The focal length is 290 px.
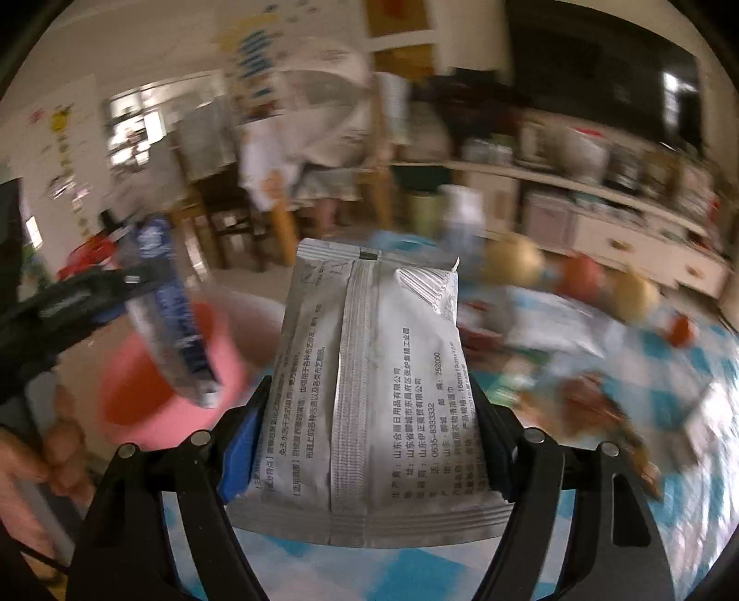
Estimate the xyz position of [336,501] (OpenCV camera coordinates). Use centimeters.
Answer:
(-1.0, 5.8, 6.9)

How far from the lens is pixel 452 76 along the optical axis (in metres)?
1.063

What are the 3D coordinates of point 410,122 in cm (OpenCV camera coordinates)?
(20.8, -97.7, 127.8)

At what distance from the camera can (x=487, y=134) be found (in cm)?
113.1

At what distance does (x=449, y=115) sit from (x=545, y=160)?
0.494m

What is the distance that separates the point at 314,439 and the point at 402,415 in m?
0.030

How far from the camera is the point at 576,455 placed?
2.39 inches

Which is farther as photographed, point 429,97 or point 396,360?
point 429,97

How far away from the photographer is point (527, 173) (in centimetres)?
102.9

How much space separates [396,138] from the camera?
122.5 centimetres

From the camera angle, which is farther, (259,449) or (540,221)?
(540,221)

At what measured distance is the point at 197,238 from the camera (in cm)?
184.0

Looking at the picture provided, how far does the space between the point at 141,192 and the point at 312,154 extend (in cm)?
244.0

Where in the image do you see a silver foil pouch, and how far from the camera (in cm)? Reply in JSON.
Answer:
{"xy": [370, 393], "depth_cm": 9.4}

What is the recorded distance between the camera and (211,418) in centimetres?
25.0

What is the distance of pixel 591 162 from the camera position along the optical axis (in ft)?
2.740

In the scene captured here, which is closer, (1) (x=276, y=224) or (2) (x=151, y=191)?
(1) (x=276, y=224)

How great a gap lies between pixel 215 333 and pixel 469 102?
137.3 cm
